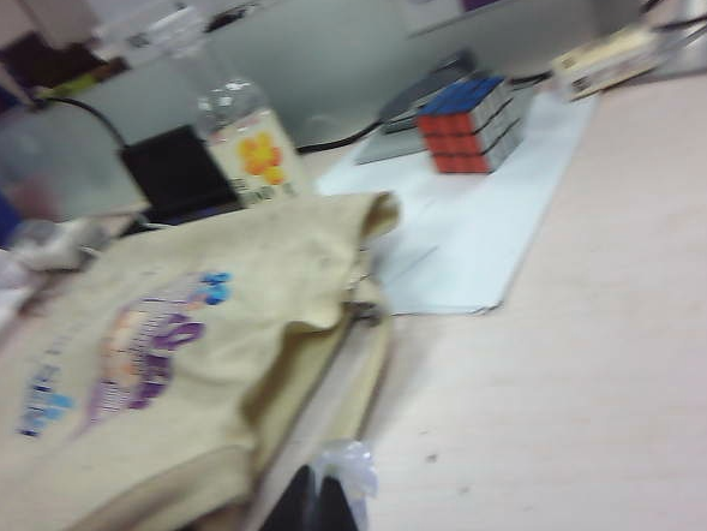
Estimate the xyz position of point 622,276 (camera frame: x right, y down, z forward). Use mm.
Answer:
(145, 6, 293)

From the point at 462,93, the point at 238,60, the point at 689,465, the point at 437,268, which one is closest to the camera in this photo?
the point at 689,465

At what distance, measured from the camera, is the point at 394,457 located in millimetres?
266

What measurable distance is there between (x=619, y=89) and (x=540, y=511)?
1.266ft

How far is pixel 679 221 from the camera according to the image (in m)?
0.31

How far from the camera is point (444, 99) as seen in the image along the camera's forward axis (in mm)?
456

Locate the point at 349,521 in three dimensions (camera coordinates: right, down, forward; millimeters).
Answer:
(-1, 38, 82)

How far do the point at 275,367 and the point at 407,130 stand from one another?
13.50 inches

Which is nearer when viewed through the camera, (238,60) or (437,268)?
(437,268)

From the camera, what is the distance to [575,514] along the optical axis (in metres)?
0.21

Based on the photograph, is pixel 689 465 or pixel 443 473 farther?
pixel 443 473

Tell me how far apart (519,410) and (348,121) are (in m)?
0.48

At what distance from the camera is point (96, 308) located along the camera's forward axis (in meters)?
0.50

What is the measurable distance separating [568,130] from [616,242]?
0.537ft

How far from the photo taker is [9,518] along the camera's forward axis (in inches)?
13.01

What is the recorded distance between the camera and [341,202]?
384 mm

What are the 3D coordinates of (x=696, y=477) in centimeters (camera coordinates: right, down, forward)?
(12.6, 7.8, 19.9)

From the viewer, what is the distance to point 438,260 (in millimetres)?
379

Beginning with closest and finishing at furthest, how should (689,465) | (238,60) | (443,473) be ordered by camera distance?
(689,465) → (443,473) → (238,60)

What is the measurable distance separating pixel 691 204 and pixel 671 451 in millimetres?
166

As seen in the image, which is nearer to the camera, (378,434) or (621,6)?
(378,434)

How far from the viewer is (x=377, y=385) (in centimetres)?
31.0

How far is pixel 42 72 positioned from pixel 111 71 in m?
0.12
